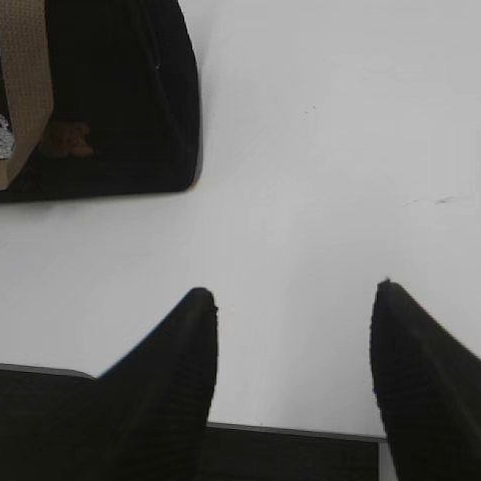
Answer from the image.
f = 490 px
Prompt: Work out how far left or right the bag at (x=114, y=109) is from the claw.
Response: Left: 11.6 cm.

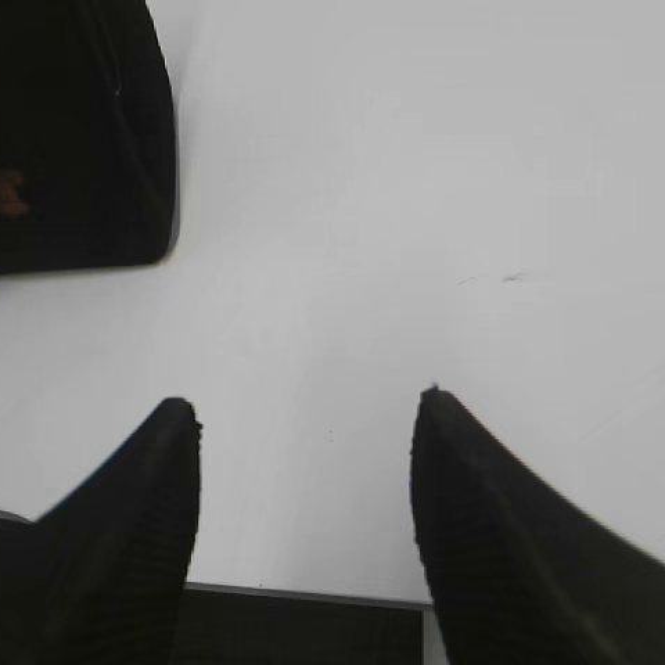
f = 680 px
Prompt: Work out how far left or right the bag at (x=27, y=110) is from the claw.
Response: Left: 12.3 cm.

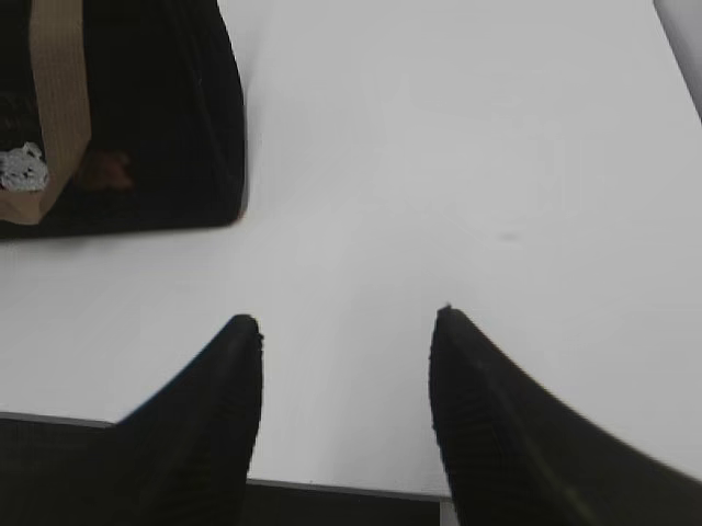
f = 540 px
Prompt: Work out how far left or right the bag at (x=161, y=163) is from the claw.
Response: Left: 11.7 cm.

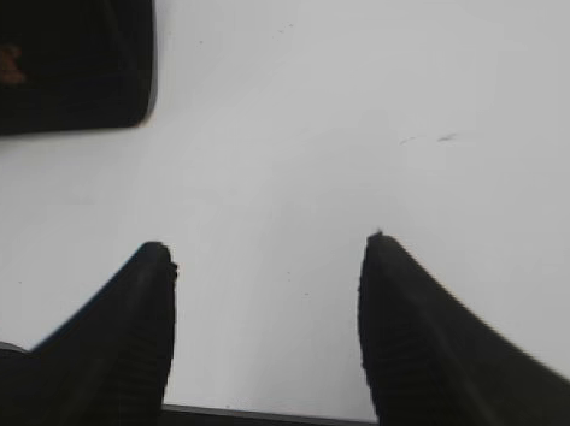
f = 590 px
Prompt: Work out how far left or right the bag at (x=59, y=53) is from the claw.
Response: Left: 11.6 cm.

